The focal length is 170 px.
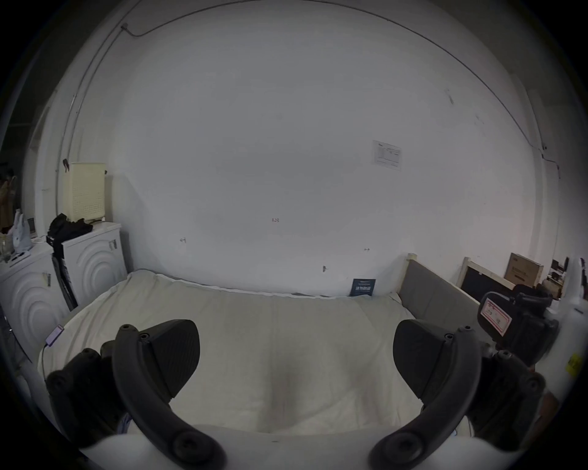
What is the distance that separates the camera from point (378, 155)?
94.3 centimetres

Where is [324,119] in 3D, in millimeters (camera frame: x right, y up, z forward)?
(177, 697, 883)

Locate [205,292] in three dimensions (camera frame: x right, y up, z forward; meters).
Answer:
(-0.541, -0.343, 0.933)

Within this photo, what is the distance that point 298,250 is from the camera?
1.071 m

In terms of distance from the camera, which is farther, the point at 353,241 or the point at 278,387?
the point at 353,241

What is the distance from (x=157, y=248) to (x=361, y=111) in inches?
67.30

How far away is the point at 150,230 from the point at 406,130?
1.979m

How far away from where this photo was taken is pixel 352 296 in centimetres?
115.3

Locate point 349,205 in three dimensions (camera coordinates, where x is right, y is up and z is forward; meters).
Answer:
(0.333, 0.182, 1.016)

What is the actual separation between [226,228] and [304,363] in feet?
2.776

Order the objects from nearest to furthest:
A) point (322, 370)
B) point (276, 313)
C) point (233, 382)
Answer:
point (233, 382) < point (322, 370) < point (276, 313)

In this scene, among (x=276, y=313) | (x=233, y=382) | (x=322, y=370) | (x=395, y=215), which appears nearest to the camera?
(x=233, y=382)

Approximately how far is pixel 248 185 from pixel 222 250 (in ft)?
1.442

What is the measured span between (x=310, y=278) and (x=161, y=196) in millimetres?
1172

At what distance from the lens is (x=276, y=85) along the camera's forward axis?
0.809 m

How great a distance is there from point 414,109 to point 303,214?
115.4 centimetres

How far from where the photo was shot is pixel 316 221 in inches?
40.69

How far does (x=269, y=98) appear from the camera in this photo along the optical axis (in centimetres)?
83.4

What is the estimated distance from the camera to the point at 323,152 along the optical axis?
93.6cm

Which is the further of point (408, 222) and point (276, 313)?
point (408, 222)

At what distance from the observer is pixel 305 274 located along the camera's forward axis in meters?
1.108

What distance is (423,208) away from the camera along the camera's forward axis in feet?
3.372

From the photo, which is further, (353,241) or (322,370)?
(353,241)
